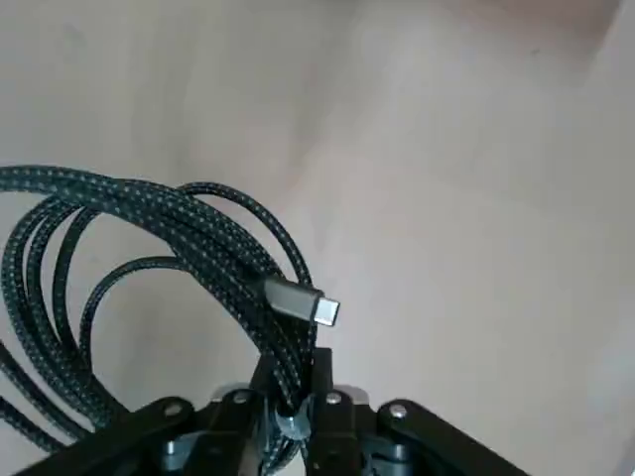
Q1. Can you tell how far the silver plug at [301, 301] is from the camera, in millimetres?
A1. 122mm

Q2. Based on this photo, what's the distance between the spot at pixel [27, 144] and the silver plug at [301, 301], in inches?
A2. 14.0in

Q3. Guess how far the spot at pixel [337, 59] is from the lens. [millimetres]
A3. 321mm

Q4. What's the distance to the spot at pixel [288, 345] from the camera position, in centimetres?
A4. 12.7cm

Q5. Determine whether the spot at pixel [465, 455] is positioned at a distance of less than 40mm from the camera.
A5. no

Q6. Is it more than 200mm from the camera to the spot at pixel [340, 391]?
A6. no

